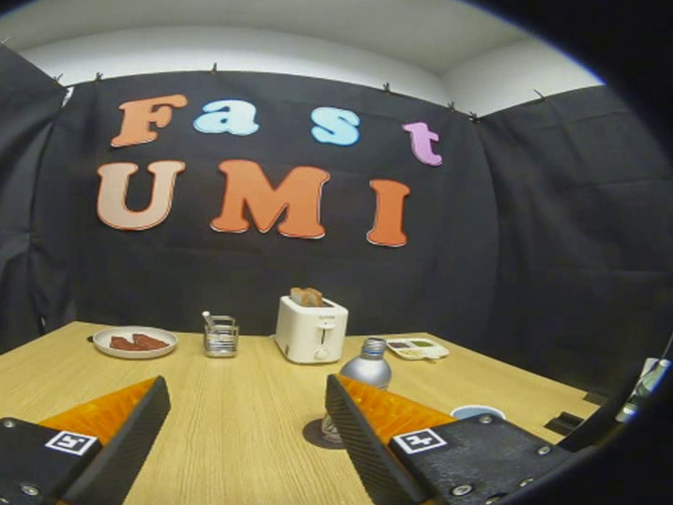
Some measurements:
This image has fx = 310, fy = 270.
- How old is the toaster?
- The toaster's age can't be told from the photo.
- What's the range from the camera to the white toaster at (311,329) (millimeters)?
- 623mm
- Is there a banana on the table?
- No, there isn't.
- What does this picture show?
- A two-jawed gripper faces a wooden table holding a white toaster with bread, a plate of food, a silvery bottle and other items, with colorful letters reading "Fast UMI" on a black curtain behind.
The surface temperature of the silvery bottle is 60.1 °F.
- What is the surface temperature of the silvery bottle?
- The silvery bottle's surface temperature is 60.1 °F.
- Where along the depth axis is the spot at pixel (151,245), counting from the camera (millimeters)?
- 768mm
